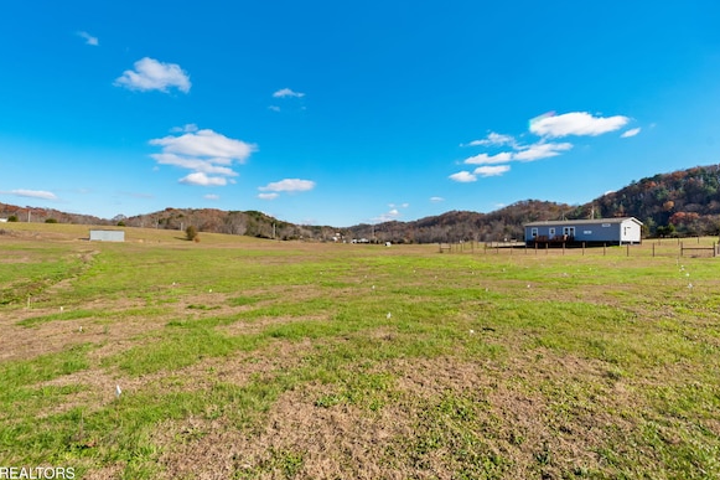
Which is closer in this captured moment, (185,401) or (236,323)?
(185,401)

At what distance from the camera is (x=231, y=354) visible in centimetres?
678

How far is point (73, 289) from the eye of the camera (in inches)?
590

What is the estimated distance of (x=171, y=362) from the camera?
6.26m

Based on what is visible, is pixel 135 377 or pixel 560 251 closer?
pixel 135 377

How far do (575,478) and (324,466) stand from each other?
2.45 m

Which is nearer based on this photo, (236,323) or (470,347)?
(470,347)

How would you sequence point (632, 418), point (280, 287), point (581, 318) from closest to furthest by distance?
point (632, 418) → point (581, 318) → point (280, 287)

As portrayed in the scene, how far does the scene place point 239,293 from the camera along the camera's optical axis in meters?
13.8

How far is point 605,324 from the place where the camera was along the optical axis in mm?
8302

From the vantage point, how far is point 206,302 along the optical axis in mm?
12178

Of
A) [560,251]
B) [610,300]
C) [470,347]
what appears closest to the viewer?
[470,347]

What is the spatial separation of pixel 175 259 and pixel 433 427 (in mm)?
33031

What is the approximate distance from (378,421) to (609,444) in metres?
2.57

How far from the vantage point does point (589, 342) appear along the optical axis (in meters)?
7.05

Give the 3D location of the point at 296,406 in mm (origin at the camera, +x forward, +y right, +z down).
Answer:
(4720, -882, 2316)

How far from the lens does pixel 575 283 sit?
577 inches

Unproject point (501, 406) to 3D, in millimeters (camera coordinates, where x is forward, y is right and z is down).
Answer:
(4616, 1919, 2262)

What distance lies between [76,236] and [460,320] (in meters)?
83.7

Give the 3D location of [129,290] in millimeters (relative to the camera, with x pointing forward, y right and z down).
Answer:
(14637, -10042, 2226)

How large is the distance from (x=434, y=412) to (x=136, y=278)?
1951 centimetres

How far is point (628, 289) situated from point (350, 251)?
4256cm

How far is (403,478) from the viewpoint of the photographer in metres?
3.31
